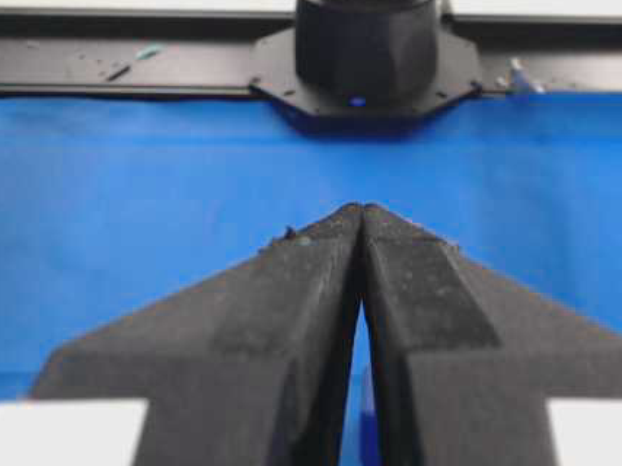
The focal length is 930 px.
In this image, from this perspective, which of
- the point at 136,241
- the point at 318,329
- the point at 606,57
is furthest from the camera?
the point at 606,57

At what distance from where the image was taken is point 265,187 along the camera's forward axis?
699 mm

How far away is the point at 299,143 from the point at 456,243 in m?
0.171

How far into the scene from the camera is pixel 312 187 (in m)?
0.698

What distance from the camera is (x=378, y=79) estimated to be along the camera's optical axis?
0.753 metres

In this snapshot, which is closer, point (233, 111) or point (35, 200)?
point (35, 200)

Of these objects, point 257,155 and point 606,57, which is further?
point 606,57

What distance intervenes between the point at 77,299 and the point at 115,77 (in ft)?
1.034

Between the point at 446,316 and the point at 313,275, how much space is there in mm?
23

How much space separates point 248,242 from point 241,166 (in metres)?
0.097

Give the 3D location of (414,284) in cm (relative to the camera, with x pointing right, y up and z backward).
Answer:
(1.3, -0.6, -11.6)

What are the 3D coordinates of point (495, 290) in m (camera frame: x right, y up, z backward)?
(0.023, -0.007, -0.113)

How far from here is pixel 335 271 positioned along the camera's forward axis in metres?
0.126

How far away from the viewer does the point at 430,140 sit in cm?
74.4

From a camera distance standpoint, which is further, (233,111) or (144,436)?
(233,111)

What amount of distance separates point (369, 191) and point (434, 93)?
126 millimetres

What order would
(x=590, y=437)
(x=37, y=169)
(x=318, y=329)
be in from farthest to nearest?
(x=37, y=169) > (x=318, y=329) > (x=590, y=437)

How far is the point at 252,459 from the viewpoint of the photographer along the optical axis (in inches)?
3.08

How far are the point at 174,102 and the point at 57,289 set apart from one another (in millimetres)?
241

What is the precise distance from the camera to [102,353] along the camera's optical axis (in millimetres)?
88

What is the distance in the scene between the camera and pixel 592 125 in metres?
0.754

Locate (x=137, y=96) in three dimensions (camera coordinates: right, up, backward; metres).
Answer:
(-0.148, 0.117, -0.796)

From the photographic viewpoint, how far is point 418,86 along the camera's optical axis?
2.529ft
